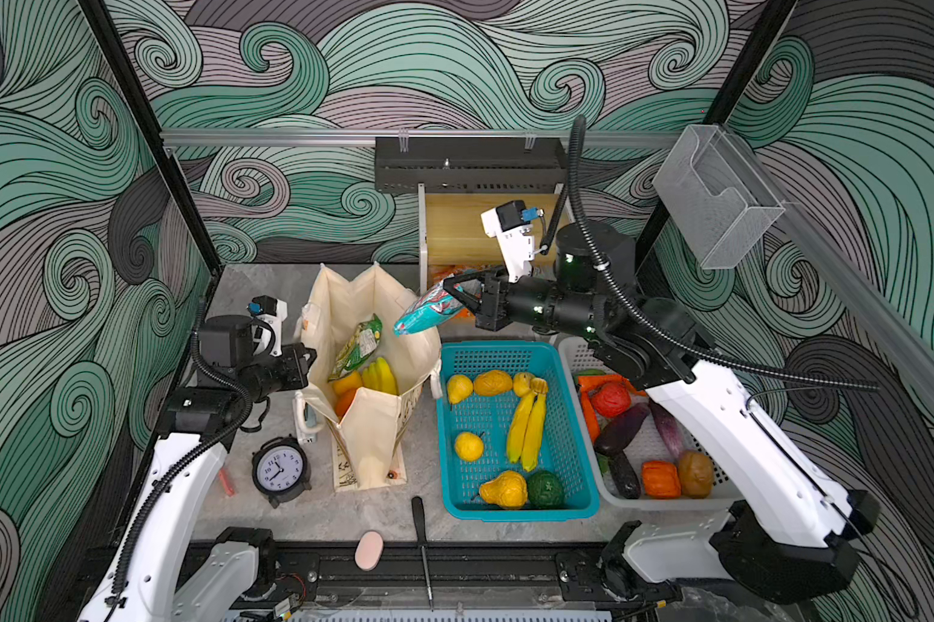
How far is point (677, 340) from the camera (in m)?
0.410
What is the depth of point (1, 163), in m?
0.617
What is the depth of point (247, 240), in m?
1.218
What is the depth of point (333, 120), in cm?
96.1
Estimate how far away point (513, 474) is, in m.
0.812
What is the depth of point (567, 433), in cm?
83.7
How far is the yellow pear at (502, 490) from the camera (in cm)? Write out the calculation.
Endpoints: (479, 490), (526, 490)
Real span ≈ 8.5 cm
Apparent span = 526 − 479 = 47 px
Focal length ≈ 440 px
Distance from the camera = focal length × real span ÷ apparent span = 440 × 8.5 ÷ 47 = 79.6 cm
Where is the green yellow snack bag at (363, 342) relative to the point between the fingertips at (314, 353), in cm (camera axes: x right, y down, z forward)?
6.7, -0.2, 18.8
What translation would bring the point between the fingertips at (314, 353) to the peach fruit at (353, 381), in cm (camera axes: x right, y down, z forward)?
4.7, 7.9, 17.6
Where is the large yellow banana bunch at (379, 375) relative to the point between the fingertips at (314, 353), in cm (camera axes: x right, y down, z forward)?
10.3, 6.6, 16.9
